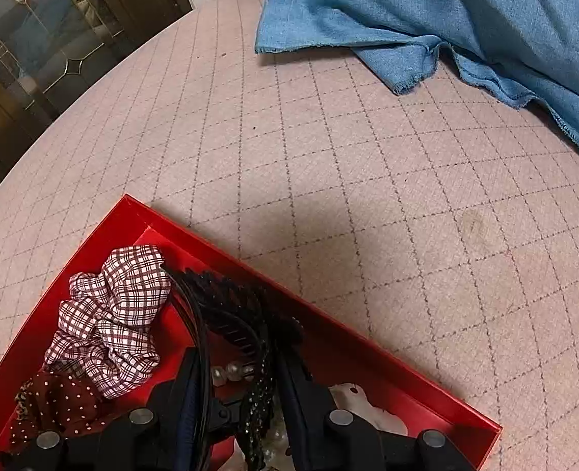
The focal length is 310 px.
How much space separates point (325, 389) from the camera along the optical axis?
85 mm

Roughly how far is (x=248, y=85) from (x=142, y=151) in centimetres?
12.0

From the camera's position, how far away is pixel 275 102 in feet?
0.854

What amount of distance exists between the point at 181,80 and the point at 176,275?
0.285m

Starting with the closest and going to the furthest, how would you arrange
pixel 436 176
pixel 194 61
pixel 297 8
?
pixel 436 176, pixel 297 8, pixel 194 61

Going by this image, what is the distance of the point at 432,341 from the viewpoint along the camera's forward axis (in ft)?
0.468

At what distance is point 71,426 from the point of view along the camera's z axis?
104mm

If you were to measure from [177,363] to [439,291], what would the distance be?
0.146 m

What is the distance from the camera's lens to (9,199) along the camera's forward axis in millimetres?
296

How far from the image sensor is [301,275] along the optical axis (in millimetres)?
171

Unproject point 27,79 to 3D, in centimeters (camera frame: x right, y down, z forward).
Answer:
(-62.8, -43.6, 51.1)

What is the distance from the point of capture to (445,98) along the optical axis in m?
0.239

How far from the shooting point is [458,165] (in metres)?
0.198

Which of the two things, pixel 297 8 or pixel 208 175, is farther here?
pixel 297 8

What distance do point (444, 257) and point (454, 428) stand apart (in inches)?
3.62

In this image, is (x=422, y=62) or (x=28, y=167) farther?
(x=28, y=167)

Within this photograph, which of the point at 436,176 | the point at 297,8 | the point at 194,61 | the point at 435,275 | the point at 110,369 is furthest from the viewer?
the point at 194,61

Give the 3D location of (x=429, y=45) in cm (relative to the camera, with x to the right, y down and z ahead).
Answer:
(14.5, -18.9, 24.5)

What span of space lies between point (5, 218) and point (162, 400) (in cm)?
38.0

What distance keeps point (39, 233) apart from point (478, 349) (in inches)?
14.28

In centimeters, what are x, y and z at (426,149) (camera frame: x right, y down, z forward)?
(10.2, -6.4, 20.9)

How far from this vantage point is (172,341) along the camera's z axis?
0.155 metres

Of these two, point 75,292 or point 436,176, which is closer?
point 75,292
